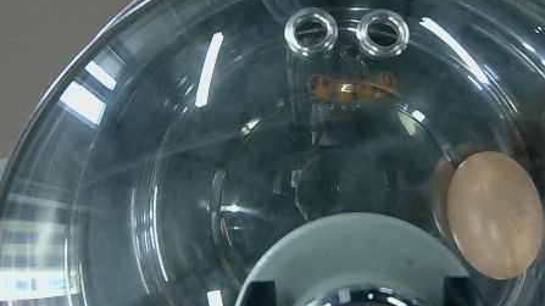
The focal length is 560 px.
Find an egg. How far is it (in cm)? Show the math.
Location: (495, 209)
Opposite edges: (495, 153), (495, 278)
Apparent span = 278 − 153 = 125 px
Real span ≈ 5.6 cm
Depth = focal length × real span ÷ apparent span = 560 × 5.6 ÷ 125 = 25.1 cm
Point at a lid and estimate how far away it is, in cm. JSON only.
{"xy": [324, 71], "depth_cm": 25.7}
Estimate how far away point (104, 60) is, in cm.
19.8
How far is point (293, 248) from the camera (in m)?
0.157
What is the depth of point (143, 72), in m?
0.215
